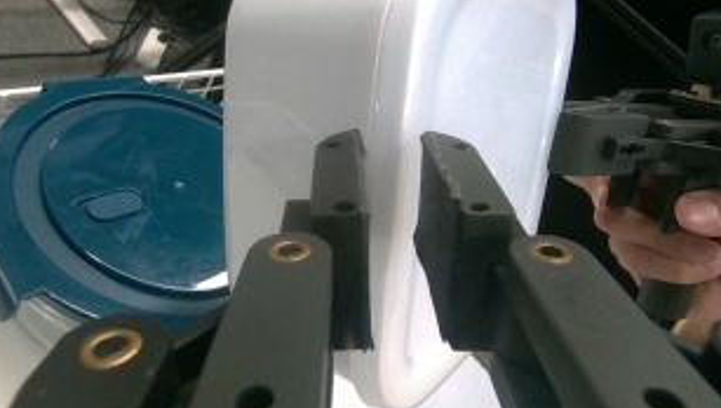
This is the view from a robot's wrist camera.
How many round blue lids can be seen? One.
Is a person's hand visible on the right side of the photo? Yes, it is.
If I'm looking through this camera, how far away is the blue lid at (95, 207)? Around 19.8 cm.
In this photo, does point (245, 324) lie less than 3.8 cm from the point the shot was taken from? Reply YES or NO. NO.
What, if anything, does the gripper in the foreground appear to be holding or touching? It appears to be gripping or touching the edge of a whitish, translucent plastic container or lid.
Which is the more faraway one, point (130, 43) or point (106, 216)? Point (130, 43).
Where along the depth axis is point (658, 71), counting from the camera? Around 103.1 cm.
